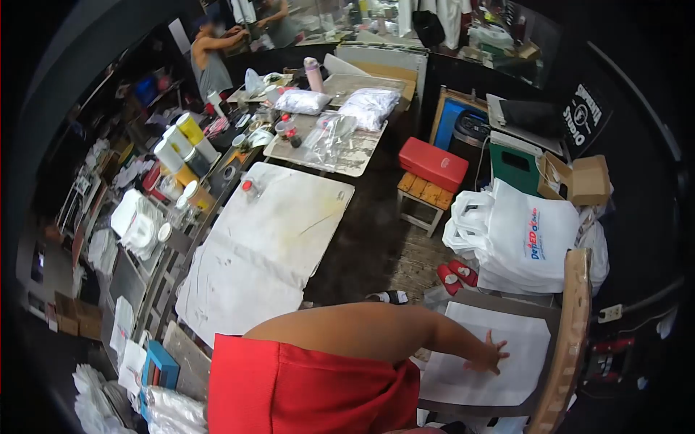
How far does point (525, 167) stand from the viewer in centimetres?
83.0

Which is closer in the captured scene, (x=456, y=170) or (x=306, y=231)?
(x=306, y=231)

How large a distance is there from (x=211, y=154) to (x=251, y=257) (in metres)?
0.704

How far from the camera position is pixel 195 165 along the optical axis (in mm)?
1011

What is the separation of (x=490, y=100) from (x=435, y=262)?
1.172 metres

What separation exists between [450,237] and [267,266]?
662 millimetres

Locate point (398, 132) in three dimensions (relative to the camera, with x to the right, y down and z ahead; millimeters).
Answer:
(375, -604, 1598)

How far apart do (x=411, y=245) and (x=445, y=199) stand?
484 mm

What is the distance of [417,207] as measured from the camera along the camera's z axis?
5.489ft

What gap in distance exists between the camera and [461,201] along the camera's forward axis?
0.679m

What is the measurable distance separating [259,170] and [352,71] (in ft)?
2.998

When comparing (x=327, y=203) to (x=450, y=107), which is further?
(x=450, y=107)

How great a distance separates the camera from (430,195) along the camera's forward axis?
1205 mm

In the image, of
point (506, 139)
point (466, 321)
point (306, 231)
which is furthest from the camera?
point (506, 139)

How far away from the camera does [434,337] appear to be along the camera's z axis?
0.998 ft

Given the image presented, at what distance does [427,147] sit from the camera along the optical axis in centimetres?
123.2

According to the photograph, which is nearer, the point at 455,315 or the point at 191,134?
the point at 455,315

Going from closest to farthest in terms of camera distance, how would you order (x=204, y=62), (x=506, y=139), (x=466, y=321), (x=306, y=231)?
1. (x=466, y=321)
2. (x=306, y=231)
3. (x=506, y=139)
4. (x=204, y=62)

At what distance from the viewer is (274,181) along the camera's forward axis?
38.26 inches

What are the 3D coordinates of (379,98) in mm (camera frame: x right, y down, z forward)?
(162, -604, 1071)

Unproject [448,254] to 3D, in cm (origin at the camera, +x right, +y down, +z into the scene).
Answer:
(72.5, 31.0, 149.5)

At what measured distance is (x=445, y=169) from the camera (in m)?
1.156

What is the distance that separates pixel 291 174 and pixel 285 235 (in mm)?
300
